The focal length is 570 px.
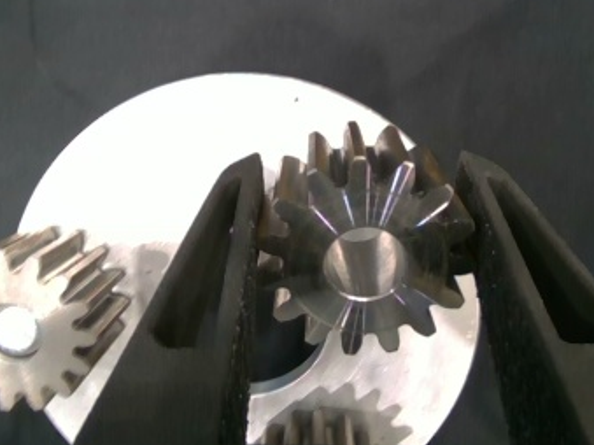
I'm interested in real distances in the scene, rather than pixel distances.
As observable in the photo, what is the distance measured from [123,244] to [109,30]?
60mm

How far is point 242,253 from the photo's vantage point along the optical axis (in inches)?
3.72

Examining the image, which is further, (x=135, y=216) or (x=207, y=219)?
(x=135, y=216)

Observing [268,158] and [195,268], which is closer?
[195,268]

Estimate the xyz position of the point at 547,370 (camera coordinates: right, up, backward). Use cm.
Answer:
(3.3, -1.9, -7.5)

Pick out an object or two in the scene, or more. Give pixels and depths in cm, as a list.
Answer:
- flat whitish gear (18, 333): 13.8 cm
- smaller gear (363, 254): 10.4 cm
- round white disc (116, 170): 15.7 cm

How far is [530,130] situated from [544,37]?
0.084 feet

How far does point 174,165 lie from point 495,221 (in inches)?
3.58

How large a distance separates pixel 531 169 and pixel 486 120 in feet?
0.065

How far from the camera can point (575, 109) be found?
0.158 meters

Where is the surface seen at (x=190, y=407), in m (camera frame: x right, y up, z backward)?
(-0.013, -0.022, -0.070)

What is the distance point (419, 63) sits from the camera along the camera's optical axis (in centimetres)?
15.7

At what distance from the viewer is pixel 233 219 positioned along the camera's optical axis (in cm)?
10.4

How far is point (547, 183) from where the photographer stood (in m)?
0.163

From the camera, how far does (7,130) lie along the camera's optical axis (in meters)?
0.165

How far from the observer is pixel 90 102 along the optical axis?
0.162 metres

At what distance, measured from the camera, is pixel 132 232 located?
161 mm

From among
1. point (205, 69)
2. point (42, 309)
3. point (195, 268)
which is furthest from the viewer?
point (205, 69)
